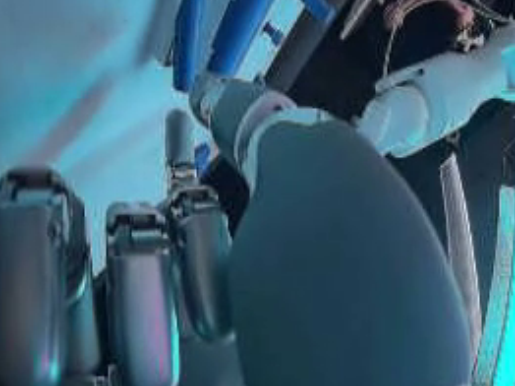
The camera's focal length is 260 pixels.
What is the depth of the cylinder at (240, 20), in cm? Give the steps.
Real span ≈ 2.3 cm
Edges: (224, 13), (260, 29)
Apparent span = √((260 − 224)² + (29 − 13)²) = 39 px
Distance from the camera = focal length × real span ÷ apparent span = 260 × 2.3 ÷ 39 = 15.3 cm
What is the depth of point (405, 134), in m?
0.349
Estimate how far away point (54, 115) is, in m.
0.104
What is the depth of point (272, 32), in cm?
23.6
